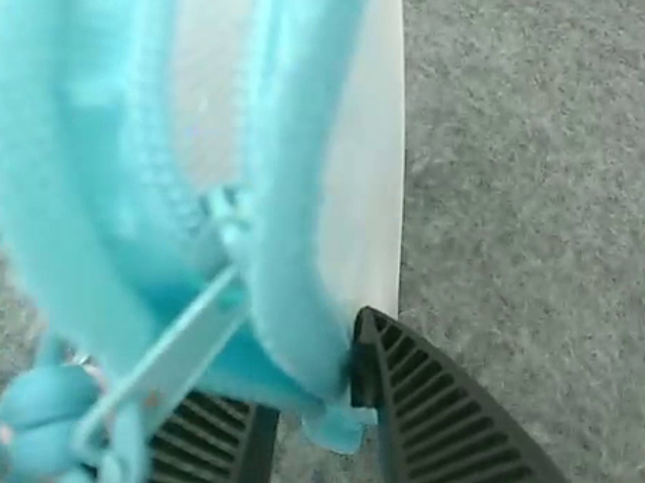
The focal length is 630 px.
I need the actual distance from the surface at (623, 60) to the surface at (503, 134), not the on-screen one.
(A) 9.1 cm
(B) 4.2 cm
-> A
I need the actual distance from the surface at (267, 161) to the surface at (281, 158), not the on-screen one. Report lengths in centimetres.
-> 0.2 cm
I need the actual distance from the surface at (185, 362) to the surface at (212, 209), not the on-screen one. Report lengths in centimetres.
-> 2.3 cm
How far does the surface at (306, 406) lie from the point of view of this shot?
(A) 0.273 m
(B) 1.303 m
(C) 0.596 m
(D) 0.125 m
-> D
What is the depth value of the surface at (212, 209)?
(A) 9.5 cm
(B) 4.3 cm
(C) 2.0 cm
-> A
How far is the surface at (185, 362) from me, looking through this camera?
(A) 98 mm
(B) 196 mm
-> A
